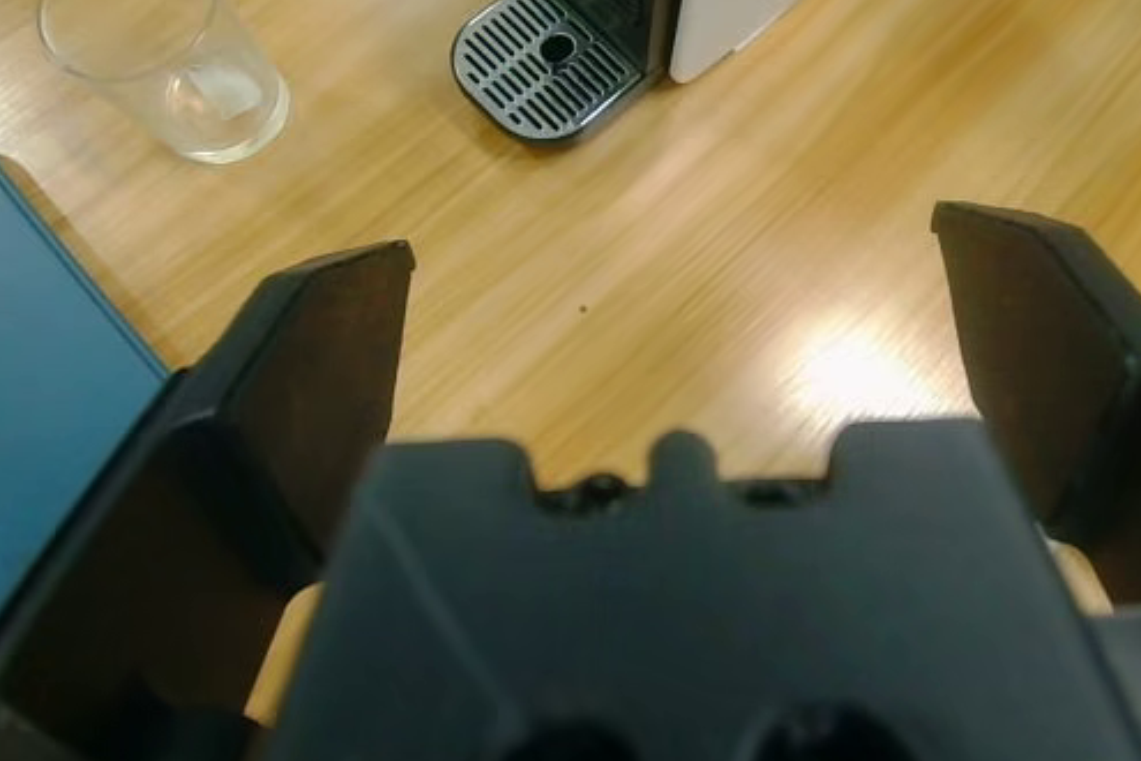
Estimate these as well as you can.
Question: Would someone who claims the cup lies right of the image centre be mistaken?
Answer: Yes.

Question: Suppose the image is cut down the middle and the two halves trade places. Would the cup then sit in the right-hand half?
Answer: Yes.

